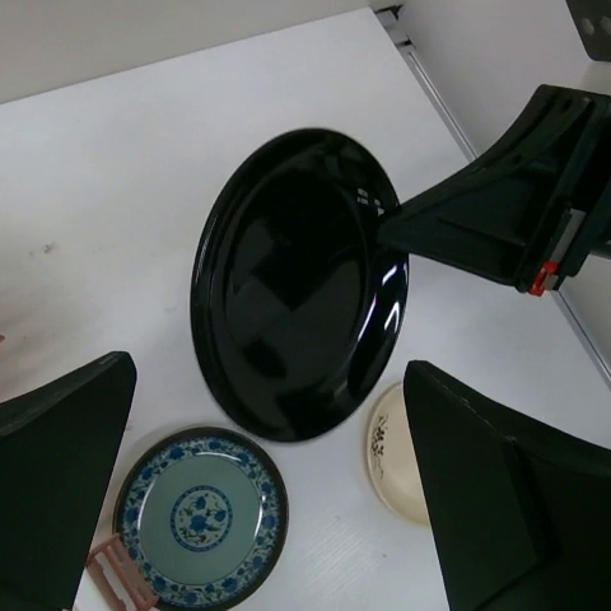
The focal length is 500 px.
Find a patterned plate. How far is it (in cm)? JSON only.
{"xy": [203, 514], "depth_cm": 43.2}
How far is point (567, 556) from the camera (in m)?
0.064
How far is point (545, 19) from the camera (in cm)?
59.1
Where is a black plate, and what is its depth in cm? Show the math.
Pixel: (299, 298)
Edges: (299, 131), (299, 439)
Span in the image = 439 − 131 = 308 px
Actual span ≈ 14.3 cm
Depth = focal length × actual span ÷ span in the image = 500 × 14.3 ÷ 308 = 23.2 cm
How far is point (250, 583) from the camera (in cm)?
42.3
